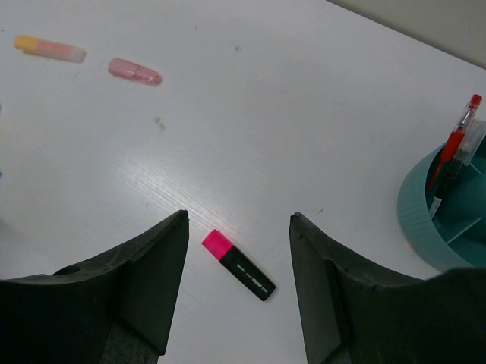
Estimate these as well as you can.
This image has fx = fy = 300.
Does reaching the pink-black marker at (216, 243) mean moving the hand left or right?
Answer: left
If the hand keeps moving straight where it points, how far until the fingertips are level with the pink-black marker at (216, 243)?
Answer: 98 millimeters
